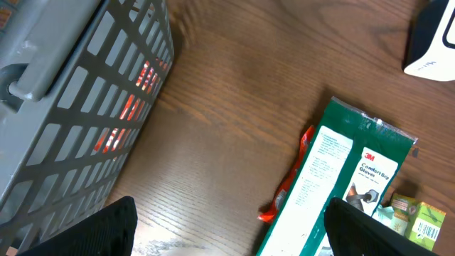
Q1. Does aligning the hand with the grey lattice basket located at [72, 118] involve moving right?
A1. no

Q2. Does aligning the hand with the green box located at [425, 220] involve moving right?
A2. yes

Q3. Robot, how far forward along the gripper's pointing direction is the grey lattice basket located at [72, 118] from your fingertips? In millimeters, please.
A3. approximately 63 mm

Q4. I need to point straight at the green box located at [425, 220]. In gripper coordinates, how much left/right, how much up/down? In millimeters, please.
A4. right: 275 mm; down: 186 mm

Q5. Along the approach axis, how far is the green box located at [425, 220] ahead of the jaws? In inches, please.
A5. approximately 6.3 in

